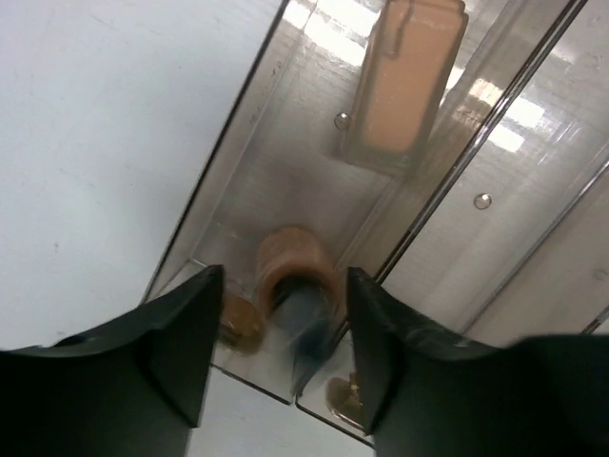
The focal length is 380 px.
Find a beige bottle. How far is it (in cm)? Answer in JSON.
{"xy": [415, 40], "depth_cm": 14.2}
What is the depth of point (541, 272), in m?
0.20
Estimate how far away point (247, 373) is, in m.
0.24
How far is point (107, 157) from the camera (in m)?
0.21
